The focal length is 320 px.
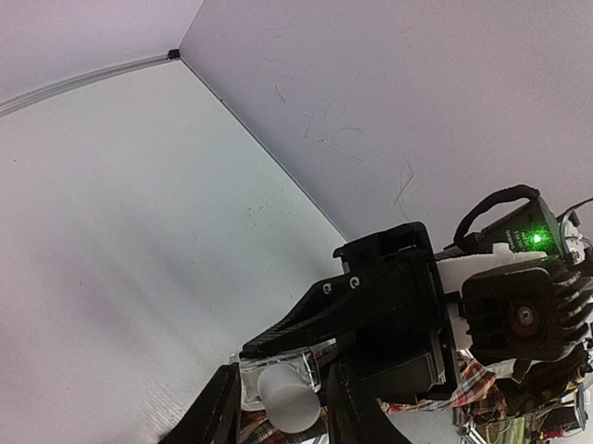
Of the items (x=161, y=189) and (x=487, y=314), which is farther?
(x=161, y=189)

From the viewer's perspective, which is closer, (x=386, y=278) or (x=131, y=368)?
(x=386, y=278)

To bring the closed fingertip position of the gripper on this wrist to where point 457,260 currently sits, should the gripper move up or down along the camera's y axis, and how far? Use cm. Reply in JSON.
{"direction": "up", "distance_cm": 2.9}

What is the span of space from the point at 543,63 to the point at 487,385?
71.6 centimetres

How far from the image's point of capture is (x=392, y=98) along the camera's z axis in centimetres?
54.9

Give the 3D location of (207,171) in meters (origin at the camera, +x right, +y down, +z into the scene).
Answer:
(-0.154, -0.084, 0.579)

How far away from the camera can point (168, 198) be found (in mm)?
501

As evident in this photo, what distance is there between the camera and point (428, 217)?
630 mm

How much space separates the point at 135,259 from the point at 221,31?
53.8cm

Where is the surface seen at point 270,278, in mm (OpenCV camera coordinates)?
(-33, 110, 547)

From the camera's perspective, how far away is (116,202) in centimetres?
44.2

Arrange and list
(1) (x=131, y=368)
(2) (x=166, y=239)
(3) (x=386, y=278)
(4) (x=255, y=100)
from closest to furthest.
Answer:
(3) (x=386, y=278)
(1) (x=131, y=368)
(2) (x=166, y=239)
(4) (x=255, y=100)

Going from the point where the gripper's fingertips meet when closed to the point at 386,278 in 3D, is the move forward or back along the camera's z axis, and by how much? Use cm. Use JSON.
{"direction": "forward", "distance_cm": 4.4}

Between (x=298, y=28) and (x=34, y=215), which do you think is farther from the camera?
(x=298, y=28)

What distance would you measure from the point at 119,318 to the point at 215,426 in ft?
1.25

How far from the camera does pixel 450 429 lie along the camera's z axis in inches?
23.78

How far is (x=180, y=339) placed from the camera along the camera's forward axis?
40.6cm

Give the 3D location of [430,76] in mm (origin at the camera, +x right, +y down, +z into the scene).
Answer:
(256, -253, 493)

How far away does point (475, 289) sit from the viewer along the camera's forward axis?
0.11 m

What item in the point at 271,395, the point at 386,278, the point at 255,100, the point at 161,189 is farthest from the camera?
the point at 255,100

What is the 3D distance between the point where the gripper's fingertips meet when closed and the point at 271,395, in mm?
11

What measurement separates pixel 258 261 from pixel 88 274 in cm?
28.5

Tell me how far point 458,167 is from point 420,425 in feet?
1.86

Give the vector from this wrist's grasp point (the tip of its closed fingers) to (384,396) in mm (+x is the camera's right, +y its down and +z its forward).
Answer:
(43, 30, 29)

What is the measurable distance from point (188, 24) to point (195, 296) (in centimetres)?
63.5

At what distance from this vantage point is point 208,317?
44.6 cm

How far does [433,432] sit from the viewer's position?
1.868 ft
